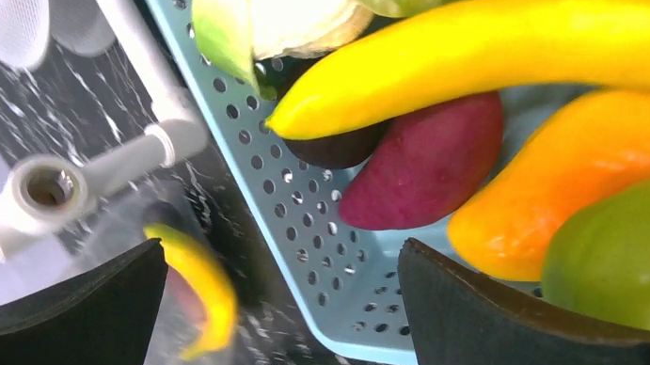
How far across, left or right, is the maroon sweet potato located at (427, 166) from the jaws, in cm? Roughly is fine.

7 cm to the right

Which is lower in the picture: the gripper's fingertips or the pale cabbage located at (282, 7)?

The gripper's fingertips

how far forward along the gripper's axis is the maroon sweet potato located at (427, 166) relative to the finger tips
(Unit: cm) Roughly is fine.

About 5 cm

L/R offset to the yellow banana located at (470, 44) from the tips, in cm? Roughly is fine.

7 cm to the right

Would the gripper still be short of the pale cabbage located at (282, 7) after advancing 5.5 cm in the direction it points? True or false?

True

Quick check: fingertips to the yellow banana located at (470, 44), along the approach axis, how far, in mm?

About 47 mm

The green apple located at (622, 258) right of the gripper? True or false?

True

